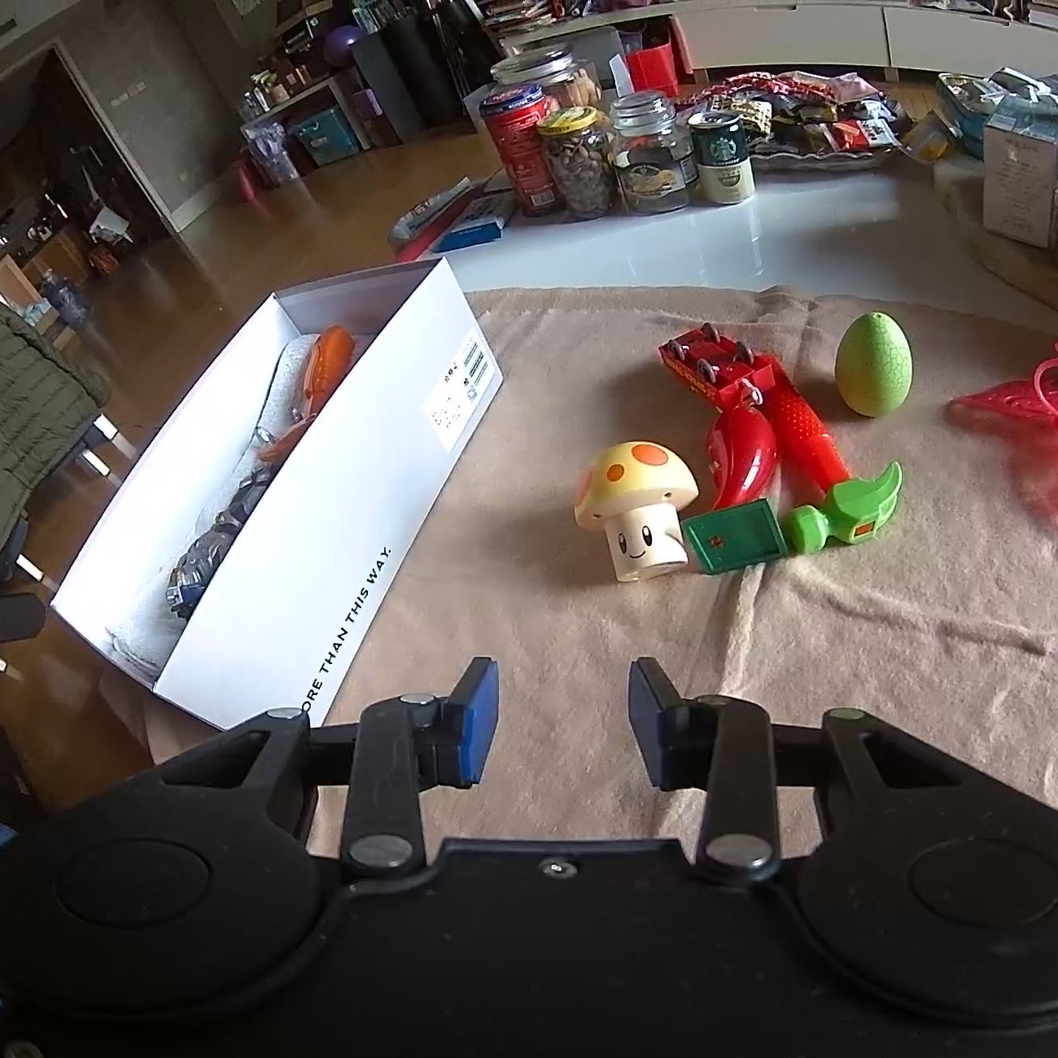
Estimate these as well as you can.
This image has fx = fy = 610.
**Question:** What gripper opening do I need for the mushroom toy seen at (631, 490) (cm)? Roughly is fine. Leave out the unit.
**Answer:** 5

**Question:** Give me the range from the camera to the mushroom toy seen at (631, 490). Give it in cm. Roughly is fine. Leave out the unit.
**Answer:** 29

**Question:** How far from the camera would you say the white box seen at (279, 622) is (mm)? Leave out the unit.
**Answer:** 302

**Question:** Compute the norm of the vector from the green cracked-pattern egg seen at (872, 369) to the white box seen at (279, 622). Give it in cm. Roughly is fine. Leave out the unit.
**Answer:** 36

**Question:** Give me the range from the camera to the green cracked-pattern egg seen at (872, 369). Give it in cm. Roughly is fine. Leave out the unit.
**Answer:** 31

